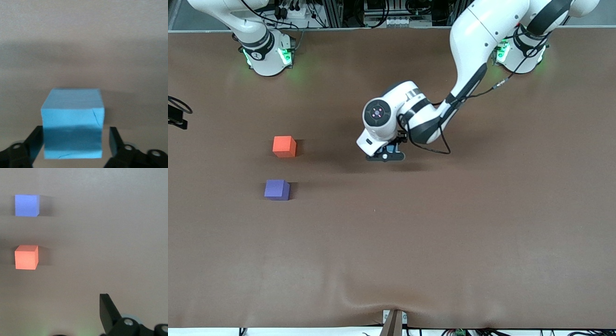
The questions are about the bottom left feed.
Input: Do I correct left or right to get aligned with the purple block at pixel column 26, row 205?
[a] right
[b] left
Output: b
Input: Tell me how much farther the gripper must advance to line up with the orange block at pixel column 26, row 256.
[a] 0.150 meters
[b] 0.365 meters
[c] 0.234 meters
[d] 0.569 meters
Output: b
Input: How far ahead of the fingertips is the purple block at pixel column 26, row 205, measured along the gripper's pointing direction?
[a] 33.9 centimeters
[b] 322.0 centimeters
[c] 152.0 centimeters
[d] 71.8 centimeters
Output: a
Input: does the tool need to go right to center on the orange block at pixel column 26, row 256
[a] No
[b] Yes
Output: a
